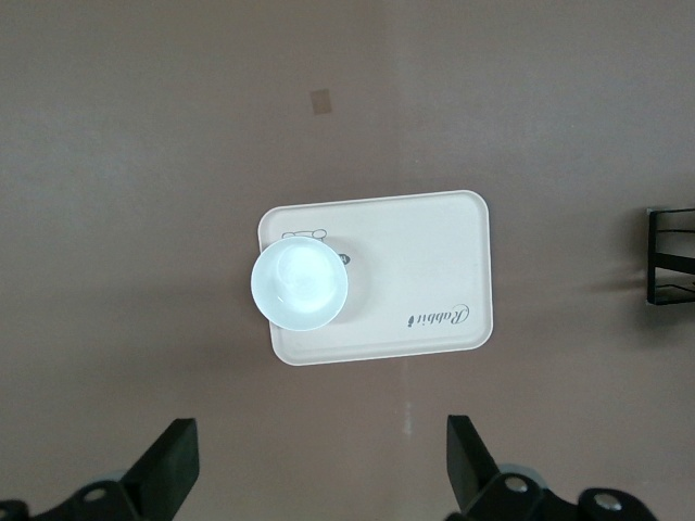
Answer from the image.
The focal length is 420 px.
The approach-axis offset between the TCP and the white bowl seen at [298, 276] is 396 mm.
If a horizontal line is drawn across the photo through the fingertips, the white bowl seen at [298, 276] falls above it.
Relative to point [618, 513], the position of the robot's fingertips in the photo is higher.
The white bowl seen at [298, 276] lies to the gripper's left.
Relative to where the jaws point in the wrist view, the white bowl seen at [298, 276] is 13 mm up.
